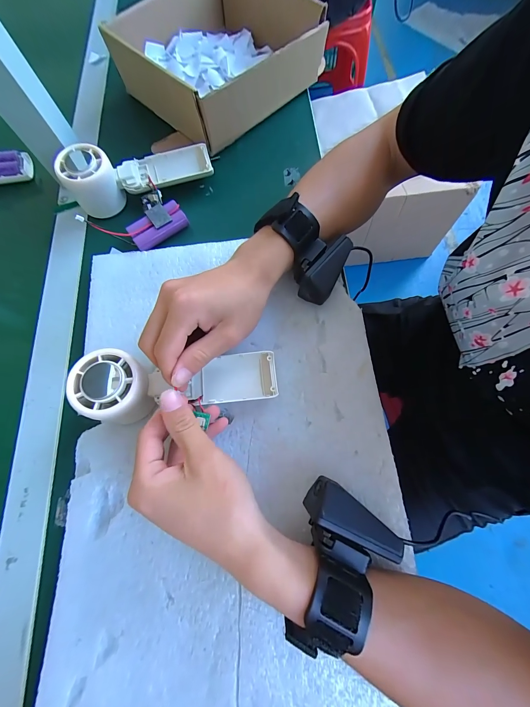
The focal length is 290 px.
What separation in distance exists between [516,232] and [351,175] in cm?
15.5

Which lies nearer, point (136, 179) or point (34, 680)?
point (34, 680)

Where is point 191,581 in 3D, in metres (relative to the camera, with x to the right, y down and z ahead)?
(-0.058, 0.180, 0.227)

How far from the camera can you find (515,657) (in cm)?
16.8

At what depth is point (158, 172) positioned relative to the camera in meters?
0.359

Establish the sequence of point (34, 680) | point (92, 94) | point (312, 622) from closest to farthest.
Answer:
point (312, 622), point (34, 680), point (92, 94)

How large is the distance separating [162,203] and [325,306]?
22.4 centimetres

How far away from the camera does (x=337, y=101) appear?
0.963m

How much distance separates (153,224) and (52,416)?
0.749 ft

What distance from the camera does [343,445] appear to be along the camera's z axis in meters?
0.251

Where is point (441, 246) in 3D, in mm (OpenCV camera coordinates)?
(704, -428, 1148)

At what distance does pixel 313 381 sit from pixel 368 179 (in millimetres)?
211

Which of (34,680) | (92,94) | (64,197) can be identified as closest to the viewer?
(34,680)

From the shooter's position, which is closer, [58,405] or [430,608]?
[430,608]

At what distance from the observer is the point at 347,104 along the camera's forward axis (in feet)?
3.206

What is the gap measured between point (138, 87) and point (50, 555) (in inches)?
21.82

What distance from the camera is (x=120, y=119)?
17.44 inches

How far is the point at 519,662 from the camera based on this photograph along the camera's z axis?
166mm

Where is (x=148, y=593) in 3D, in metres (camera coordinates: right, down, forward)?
(-0.091, 0.187, 0.225)

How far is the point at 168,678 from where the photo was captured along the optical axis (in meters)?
0.207

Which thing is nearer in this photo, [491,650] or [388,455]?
[491,650]

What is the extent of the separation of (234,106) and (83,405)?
0.368 metres

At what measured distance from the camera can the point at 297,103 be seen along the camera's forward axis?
0.404 m
